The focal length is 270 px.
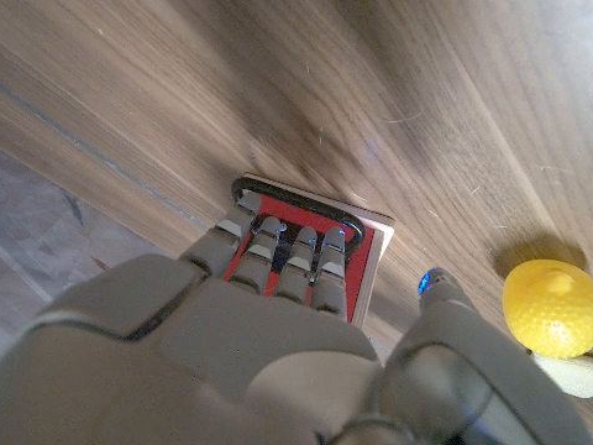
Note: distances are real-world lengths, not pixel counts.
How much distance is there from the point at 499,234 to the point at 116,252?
588 millimetres

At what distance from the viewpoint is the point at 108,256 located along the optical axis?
51.7 centimetres

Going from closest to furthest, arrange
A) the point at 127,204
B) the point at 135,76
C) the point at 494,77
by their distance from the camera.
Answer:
the point at 494,77 → the point at 135,76 → the point at 127,204

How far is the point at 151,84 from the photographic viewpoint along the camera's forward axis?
0.223 metres

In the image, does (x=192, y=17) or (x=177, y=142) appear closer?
(x=192, y=17)

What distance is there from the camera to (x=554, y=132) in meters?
0.136

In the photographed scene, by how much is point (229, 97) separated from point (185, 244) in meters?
0.333

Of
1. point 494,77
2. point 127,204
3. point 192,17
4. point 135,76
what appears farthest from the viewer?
point 127,204

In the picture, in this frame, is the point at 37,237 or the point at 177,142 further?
the point at 37,237

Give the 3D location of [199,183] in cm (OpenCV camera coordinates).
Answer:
(-10.8, -4.0, 31.2)

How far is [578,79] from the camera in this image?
0.117 metres

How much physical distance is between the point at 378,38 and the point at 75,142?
0.380 m

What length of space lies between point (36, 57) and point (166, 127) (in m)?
0.121

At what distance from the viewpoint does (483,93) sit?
136mm

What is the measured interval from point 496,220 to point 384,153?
3.63 inches

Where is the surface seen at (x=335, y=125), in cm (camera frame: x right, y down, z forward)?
(2.6, -5.9, 18.4)

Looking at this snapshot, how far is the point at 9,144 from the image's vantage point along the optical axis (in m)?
0.442

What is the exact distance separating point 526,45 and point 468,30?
0.079ft

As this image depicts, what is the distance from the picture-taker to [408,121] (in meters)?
0.162

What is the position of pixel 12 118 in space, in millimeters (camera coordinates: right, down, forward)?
(-362, -123, 365)

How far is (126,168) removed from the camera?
35.1 cm

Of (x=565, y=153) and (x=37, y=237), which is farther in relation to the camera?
(x=37, y=237)

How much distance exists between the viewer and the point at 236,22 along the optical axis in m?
0.159
